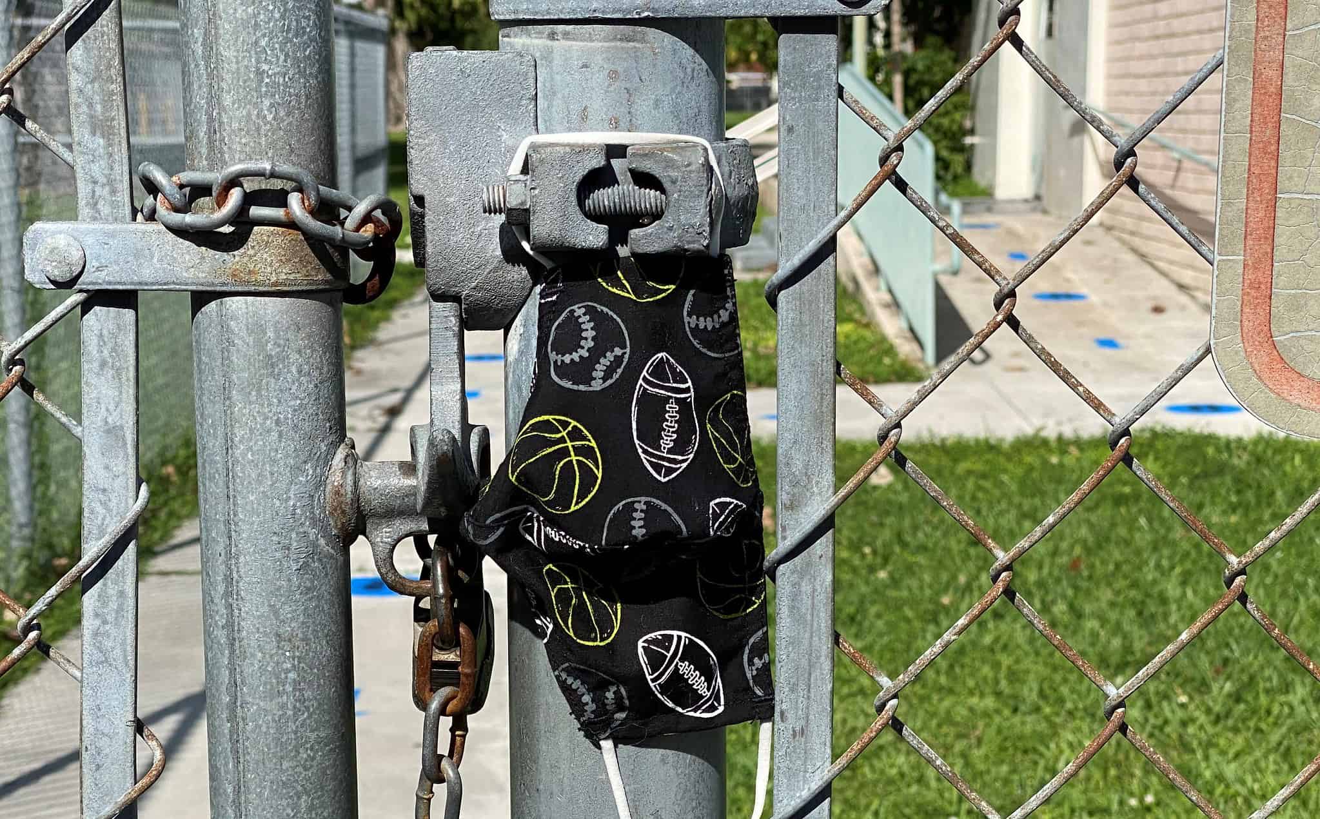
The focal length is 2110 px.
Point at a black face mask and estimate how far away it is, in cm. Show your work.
Pixel: (639, 501)
Endpoints: (623, 259), (655, 734)
Apparent span = √((655 − 623)² + (734 − 259)²) = 476 px
Actual span ≈ 14.7 cm
Distance from the camera = focal length × actual span ÷ apparent span = 2110 × 14.7 ÷ 476 = 65.2 cm
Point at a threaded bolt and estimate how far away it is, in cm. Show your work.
Pixel: (594, 202)
Endpoints: (482, 200), (667, 202)
Apparent span = √((667 − 482)² + (202 − 200)²) = 185 px
Actual span ≈ 5.5 cm
Distance from the camera = focal length × actual span ÷ apparent span = 2110 × 5.5 ÷ 185 = 62.7 cm
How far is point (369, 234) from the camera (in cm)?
66.7
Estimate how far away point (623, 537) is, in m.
0.639
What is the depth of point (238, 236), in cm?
65.3
